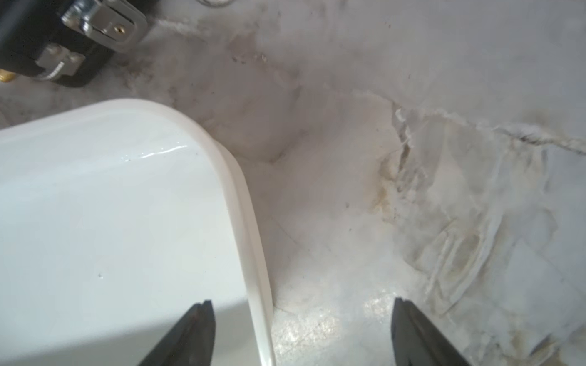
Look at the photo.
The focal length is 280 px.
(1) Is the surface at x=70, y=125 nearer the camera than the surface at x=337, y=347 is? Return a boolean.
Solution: True
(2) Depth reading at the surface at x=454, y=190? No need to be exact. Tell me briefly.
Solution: Estimated at 7 in.
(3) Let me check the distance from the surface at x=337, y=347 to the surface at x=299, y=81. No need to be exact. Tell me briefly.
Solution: They're about 6 in apart.
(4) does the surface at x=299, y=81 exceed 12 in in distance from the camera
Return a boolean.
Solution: False
